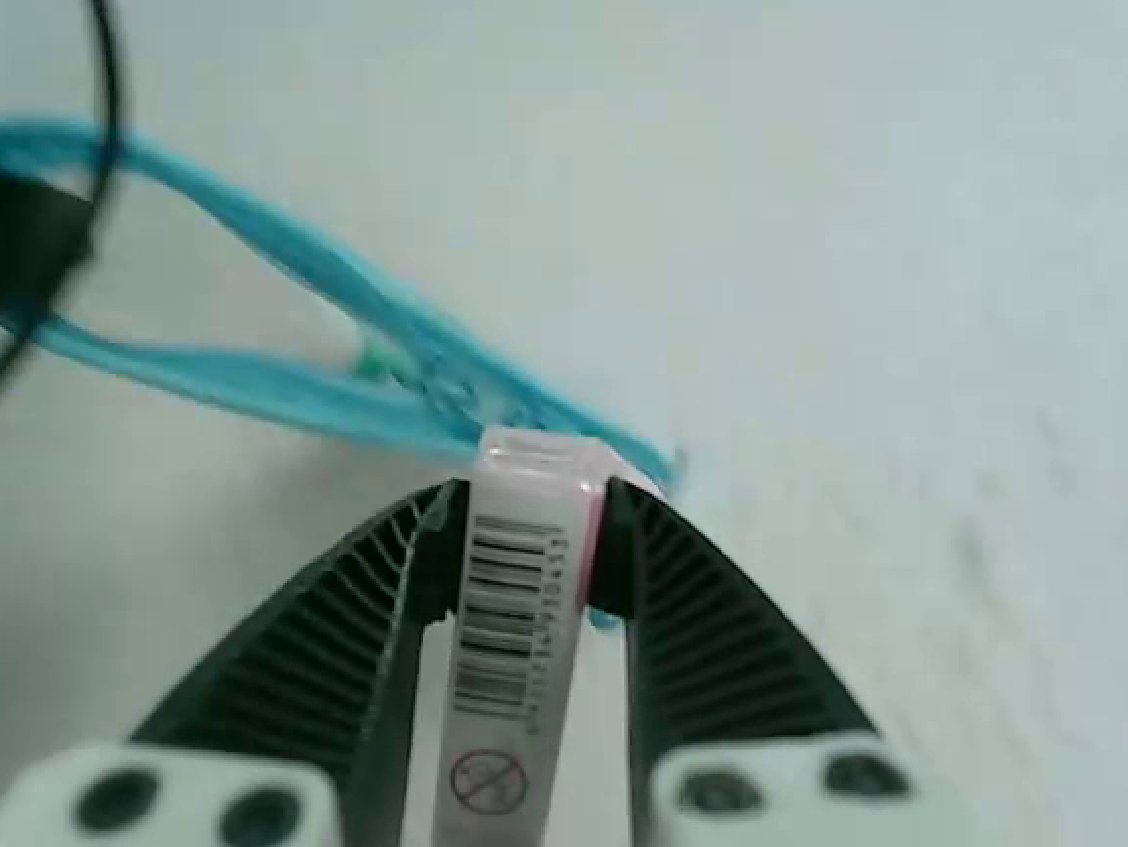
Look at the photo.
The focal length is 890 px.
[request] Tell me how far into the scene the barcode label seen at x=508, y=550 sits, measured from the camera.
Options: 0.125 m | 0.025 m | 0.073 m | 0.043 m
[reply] 0.125 m
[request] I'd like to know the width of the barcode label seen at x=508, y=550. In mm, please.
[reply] 11 mm
